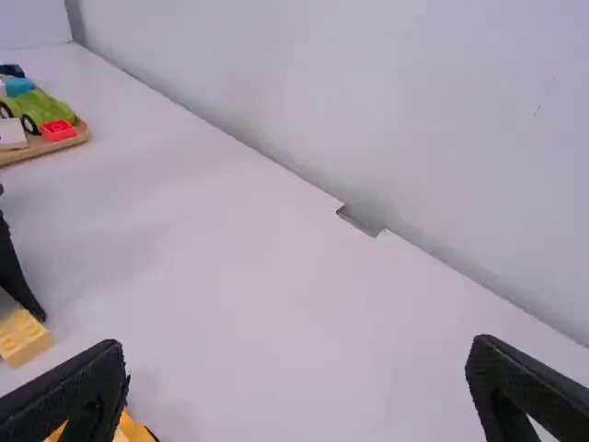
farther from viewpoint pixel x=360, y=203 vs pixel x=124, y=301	pixel x=360, y=203
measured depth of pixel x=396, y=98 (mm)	430
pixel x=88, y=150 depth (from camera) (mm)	504
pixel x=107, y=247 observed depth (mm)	385
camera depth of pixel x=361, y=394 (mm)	314
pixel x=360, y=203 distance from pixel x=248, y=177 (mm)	168
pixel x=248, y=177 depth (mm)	523
